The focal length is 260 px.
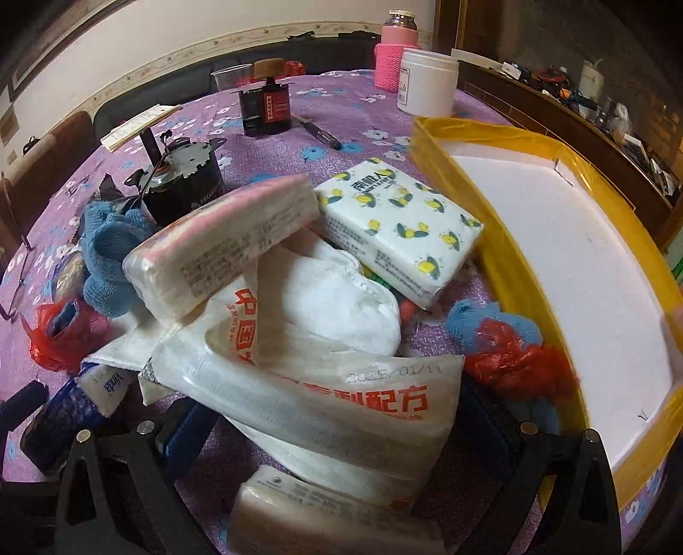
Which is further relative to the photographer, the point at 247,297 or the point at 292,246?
the point at 292,246

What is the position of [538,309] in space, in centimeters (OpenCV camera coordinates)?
(9.5, 0.7, 9.6)

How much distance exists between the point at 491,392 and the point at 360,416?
54mm

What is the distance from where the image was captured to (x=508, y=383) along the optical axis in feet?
0.274

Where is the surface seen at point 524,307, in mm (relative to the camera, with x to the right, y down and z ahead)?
(94, 6, 108)

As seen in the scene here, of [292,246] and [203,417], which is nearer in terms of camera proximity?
[203,417]

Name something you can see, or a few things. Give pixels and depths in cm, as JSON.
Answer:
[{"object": "yellow-rimmed white tray", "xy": [555, 256], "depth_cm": 15.1}]

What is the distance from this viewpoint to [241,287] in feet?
0.287

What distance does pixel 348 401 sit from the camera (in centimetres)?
7.5

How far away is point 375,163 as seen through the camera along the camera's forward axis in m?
0.130

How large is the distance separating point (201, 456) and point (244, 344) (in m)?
0.066

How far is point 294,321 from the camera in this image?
10.0cm

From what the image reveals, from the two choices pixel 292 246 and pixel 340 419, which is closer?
pixel 340 419

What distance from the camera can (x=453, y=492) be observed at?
3.21 inches

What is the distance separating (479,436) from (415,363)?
38 millimetres

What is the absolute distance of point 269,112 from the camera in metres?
0.226

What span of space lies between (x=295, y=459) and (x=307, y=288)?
0.064m

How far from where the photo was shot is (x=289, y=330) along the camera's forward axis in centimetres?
9.8
